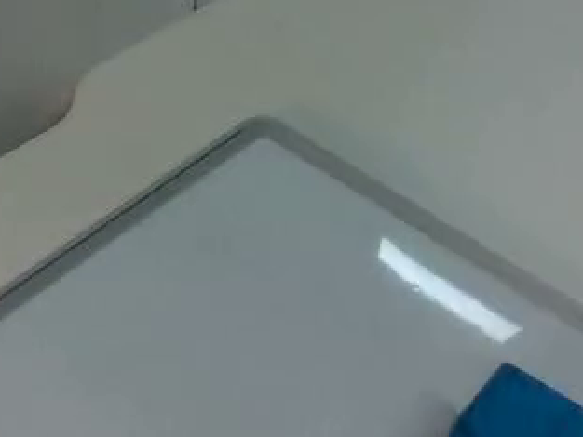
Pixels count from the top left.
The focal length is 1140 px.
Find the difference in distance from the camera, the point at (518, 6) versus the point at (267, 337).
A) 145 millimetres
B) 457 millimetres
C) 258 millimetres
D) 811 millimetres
C

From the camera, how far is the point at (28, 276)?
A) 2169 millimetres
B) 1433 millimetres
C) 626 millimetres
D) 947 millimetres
C

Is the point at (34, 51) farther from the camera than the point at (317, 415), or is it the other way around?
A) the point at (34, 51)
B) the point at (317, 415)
A

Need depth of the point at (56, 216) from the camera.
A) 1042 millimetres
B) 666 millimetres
B

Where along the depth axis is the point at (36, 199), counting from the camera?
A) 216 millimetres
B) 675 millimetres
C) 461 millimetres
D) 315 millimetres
B

